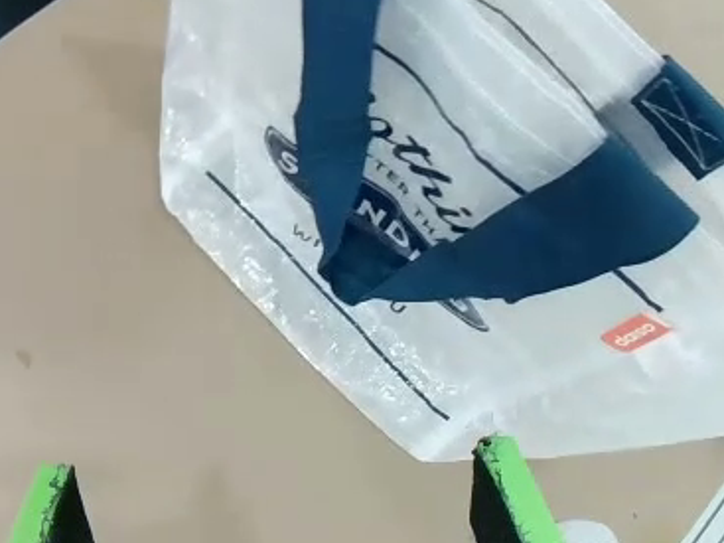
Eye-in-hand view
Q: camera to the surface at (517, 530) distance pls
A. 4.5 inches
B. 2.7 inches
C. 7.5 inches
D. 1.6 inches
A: A.
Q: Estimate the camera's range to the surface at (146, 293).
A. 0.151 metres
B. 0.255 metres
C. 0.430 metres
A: C.
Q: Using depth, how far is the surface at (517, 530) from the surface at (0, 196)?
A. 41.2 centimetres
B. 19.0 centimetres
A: A.
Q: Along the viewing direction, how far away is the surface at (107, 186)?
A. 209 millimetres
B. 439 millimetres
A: B.
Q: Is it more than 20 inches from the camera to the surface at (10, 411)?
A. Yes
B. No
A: B.
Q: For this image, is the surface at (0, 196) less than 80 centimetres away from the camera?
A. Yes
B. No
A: A.
